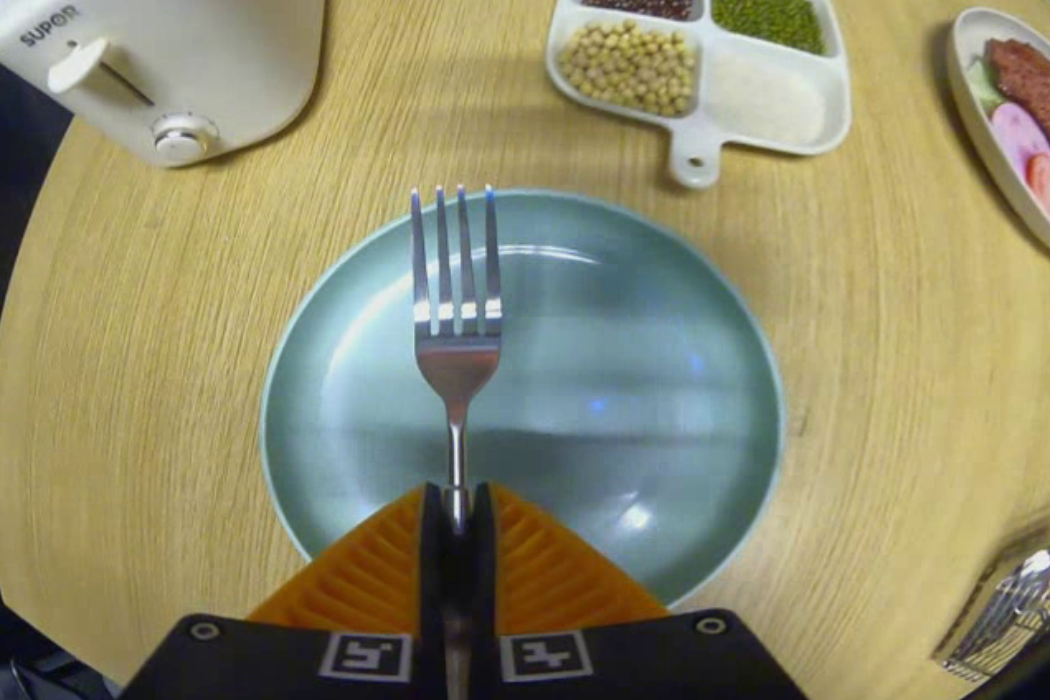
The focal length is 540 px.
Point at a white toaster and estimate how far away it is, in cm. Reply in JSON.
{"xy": [156, 17], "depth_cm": 17.6}
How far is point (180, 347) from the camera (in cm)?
27.0
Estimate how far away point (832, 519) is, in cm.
17.3
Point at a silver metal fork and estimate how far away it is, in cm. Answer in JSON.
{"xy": [456, 377], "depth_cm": 15.0}
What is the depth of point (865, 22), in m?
0.238
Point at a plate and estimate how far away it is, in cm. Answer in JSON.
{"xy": [624, 418], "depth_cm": 20.4}
